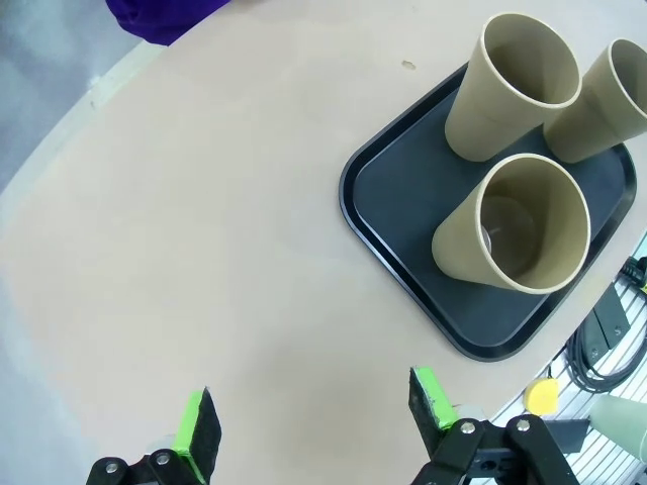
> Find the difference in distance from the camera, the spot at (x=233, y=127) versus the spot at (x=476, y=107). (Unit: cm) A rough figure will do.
approx. 12 cm
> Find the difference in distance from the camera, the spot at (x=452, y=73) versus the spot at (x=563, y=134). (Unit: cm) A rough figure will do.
approx. 5 cm
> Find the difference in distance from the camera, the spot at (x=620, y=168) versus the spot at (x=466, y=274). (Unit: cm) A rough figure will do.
approx. 6 cm
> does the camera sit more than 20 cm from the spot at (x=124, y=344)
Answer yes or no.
yes
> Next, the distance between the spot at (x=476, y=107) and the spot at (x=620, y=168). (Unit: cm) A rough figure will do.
approx. 27 cm
